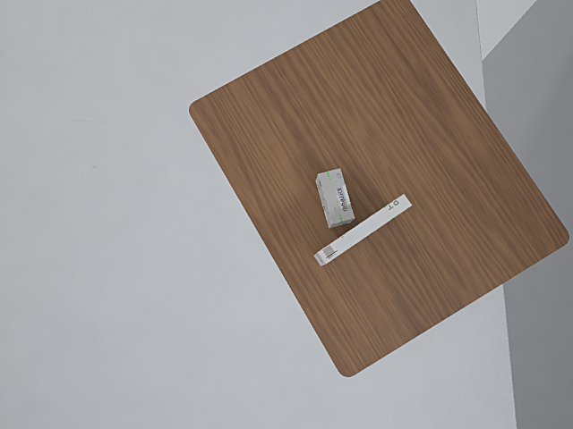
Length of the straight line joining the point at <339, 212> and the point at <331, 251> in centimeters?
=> about 6 cm
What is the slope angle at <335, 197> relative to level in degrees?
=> about 0 deg
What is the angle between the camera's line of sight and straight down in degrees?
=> about 8 deg
